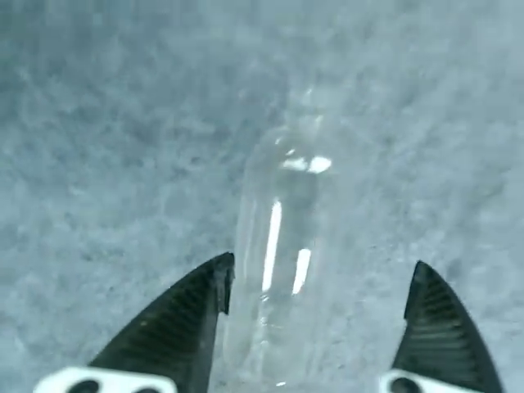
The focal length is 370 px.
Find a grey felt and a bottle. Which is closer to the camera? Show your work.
Grey felt: pixel (139, 104), depth: about 14.5 cm
Bottle: pixel (286, 247), depth: about 16.8 cm
Depths: 14.5 < 16.8
Answer: grey felt
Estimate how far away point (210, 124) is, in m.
0.149
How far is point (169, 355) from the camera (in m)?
0.080
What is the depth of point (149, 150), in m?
0.150
